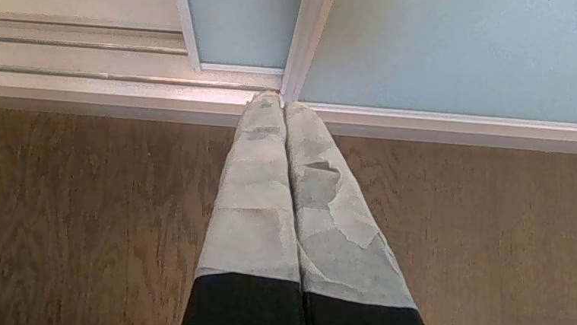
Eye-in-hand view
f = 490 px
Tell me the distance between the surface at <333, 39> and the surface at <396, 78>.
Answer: 101 mm
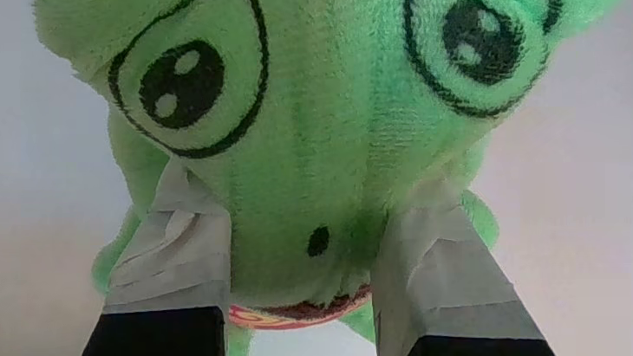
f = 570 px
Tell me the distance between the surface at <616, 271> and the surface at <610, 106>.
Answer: 108 mm
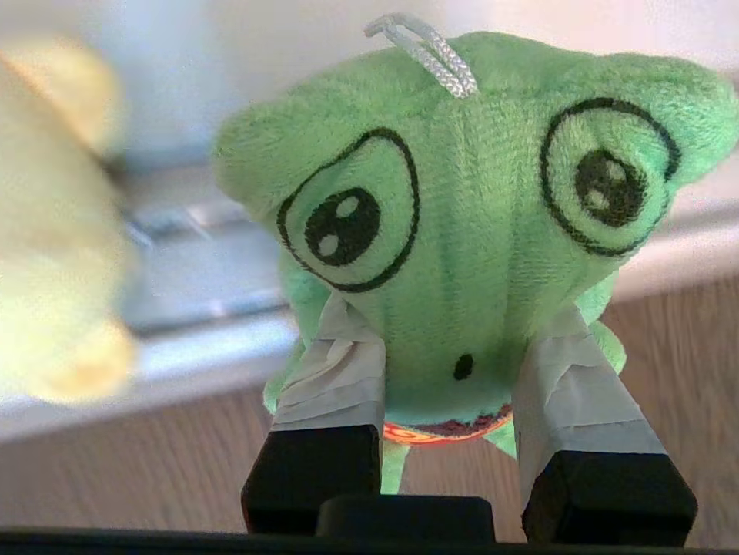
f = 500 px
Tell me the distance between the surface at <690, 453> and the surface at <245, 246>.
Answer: 336 mm
